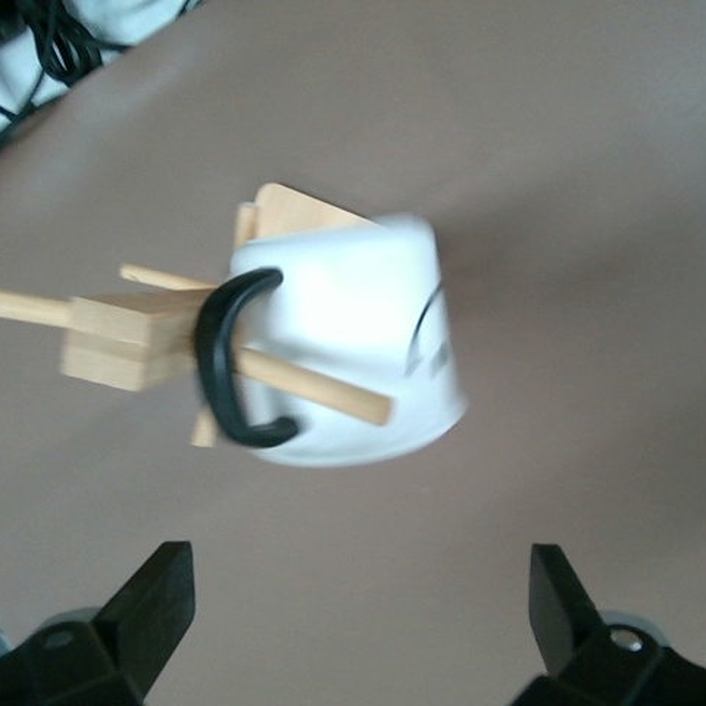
The lateral offset of the cup at (356, 331) from the gripper fingertips is 0.6 centimeters left.
In the gripper's forward direction, the gap from the tips to the cup at (356, 331) measures 6.2 centimeters.
In the gripper frame, the vertical correction needed to align with the cup at (356, 331) is 6.8 centimeters up.
